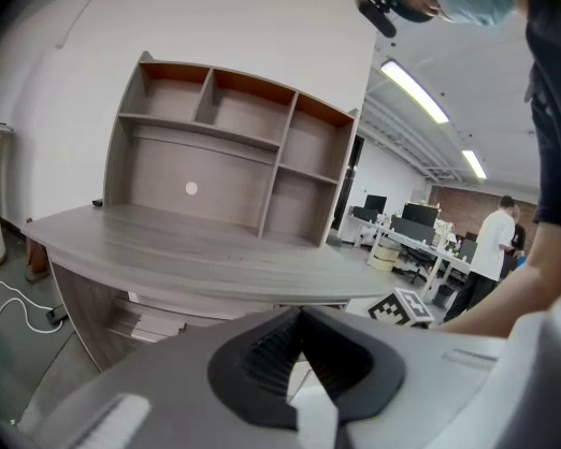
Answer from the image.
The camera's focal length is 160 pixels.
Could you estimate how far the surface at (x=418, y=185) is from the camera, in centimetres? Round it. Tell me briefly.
The range from the camera to the surface at (x=418, y=185) is 382 cm.
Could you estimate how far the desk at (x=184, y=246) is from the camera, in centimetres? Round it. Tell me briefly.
The range from the camera to the desk at (x=184, y=246) is 38 cm.
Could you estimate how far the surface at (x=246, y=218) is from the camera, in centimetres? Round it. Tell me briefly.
The range from the camera to the surface at (x=246, y=218) is 69 cm.
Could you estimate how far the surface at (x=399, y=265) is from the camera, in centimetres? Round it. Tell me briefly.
The range from the camera to the surface at (x=399, y=265) is 294 cm.
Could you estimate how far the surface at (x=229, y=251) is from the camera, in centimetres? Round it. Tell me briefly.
The range from the camera to the surface at (x=229, y=251) is 42 cm.
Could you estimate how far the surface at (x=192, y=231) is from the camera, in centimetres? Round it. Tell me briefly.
The range from the camera to the surface at (x=192, y=231) is 48 cm.
